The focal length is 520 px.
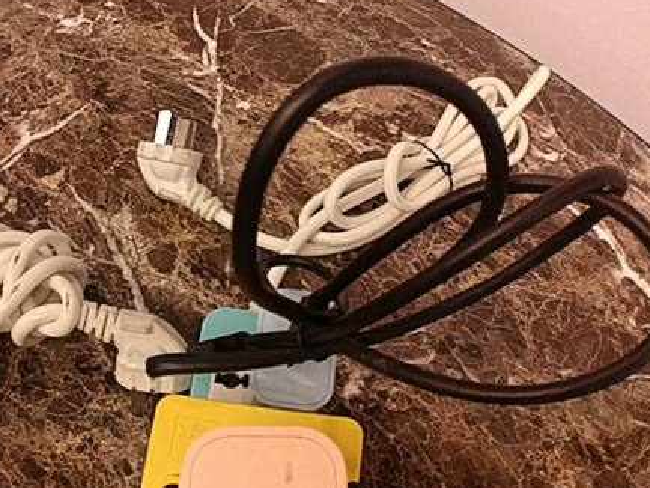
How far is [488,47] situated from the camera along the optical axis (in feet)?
1.30

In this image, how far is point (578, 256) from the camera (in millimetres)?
307

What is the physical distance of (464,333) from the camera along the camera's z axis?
26.5 cm

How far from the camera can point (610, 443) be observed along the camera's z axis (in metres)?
0.25

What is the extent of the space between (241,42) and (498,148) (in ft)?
0.99

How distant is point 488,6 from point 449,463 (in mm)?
386

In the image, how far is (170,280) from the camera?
249 mm

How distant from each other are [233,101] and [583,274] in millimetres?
247

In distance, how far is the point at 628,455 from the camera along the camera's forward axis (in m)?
0.25

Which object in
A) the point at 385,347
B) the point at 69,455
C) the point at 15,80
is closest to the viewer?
the point at 69,455

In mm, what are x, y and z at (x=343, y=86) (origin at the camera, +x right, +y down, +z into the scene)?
(3, -23, 74)

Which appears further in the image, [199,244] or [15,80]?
[15,80]

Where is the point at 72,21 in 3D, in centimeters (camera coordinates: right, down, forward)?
(-18.8, -17.1, 33.4)

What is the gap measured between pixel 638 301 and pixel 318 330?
272mm

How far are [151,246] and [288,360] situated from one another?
14.8 centimetres

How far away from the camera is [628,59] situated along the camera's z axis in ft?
1.23

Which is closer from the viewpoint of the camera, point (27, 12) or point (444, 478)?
point (444, 478)

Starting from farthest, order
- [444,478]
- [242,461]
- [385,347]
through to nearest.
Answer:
[385,347] → [444,478] → [242,461]

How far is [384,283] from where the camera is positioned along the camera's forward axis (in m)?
0.27

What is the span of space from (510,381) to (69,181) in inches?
10.49

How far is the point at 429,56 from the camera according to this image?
376mm

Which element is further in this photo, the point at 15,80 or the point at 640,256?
the point at 640,256

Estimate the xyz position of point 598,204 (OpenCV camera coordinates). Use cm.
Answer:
(5.5, -0.8, 9.3)
